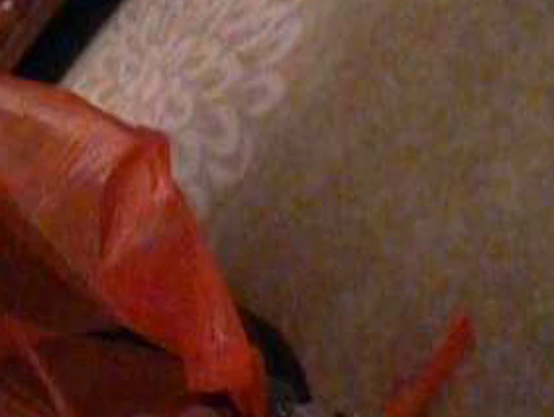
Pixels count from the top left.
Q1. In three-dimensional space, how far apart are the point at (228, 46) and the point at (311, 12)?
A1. 10.5 cm

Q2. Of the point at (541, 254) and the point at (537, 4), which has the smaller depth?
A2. The point at (541, 254)

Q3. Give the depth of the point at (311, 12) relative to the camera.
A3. 55.1 cm

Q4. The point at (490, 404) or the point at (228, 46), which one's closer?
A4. The point at (490, 404)

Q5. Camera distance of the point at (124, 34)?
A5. 82.4 cm

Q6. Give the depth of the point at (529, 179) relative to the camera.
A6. 34.8 cm

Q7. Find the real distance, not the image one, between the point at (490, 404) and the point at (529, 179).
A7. 9.3 cm

